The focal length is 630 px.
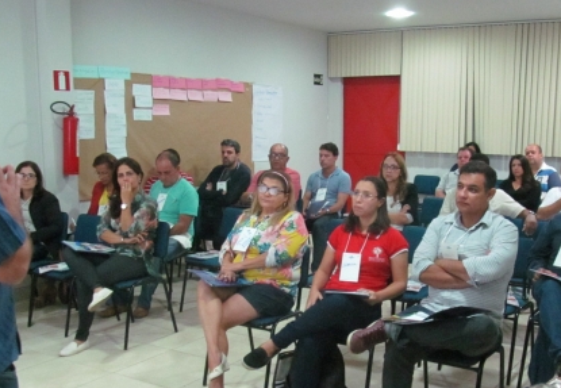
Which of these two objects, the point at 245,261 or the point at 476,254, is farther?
the point at 245,261

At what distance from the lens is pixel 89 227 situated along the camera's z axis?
4692mm

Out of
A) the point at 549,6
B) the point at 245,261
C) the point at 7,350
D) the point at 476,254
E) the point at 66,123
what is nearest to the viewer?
the point at 7,350

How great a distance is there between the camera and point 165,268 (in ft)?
15.8

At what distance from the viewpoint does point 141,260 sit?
4.19 metres

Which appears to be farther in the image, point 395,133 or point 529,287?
point 395,133

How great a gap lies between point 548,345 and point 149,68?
453 cm

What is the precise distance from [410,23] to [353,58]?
3.51ft

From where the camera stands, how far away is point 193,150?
21.6 ft

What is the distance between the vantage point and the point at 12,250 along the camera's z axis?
1444 mm

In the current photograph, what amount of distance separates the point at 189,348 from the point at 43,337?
101cm

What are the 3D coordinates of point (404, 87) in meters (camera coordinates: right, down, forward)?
(1.60, -1.37, 8.07)

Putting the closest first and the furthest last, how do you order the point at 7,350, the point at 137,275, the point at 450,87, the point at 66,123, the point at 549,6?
the point at 7,350 < the point at 137,275 < the point at 66,123 < the point at 549,6 < the point at 450,87

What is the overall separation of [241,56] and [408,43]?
7.34 feet

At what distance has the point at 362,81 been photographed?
857 cm

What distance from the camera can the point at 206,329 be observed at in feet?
10.5

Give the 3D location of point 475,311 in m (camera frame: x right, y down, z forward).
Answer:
(0.81, 0.49, 2.56)

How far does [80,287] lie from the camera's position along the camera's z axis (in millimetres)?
4119

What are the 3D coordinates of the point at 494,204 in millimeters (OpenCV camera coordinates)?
(1508, 76, 4372)

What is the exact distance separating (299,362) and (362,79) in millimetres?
6267

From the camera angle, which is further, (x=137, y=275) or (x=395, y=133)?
(x=395, y=133)

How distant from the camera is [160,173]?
5020mm

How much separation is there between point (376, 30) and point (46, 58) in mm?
4427
